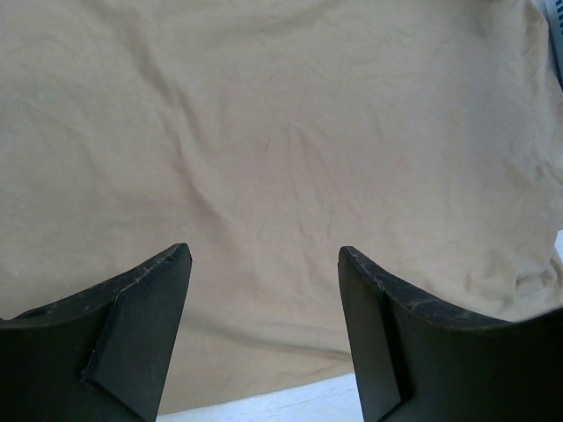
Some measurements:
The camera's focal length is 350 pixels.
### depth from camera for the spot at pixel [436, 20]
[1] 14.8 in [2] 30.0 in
1

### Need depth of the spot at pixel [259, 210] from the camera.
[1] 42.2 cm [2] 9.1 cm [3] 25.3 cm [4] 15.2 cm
3

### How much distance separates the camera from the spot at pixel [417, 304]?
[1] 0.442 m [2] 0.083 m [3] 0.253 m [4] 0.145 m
2

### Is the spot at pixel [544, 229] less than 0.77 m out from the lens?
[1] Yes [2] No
1

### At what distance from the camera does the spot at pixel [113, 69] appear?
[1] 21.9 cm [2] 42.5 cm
1

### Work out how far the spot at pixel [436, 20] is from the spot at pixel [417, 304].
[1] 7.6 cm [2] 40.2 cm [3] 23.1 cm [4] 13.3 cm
2

